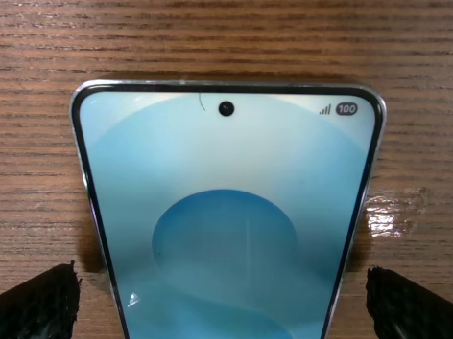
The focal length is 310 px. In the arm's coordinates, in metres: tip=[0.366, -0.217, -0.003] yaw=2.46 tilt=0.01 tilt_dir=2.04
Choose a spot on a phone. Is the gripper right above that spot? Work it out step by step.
Phone: pixel (226, 164)
Where the gripper would land: (226, 283)
Offset right in the image ≈ 0.001 m
Offset up in the image ≈ 0.040 m
Image right, in the arm's axes = (cos(yaw), sin(yaw)) = (cos(2.46), sin(2.46)) = (-0.777, 0.630)
Image up, in the arm's axes = (-sin(yaw), cos(yaw)) = (-0.630, -0.777)
Move = offset right × image right + offset up × image up = 0.001 × (-0.777, 0.630) + 0.040 × (-0.630, -0.777) = (-0.026, -0.030) m
New position = tip + move = (0.366, -0.217) + (-0.026, -0.030) = (0.340, -0.247) m
Distance to move = √((-0.026)² + (-0.030)²) = 0.040 m
Lined up (within 0.02 m)? 0.040 ≥ 0.02, so no
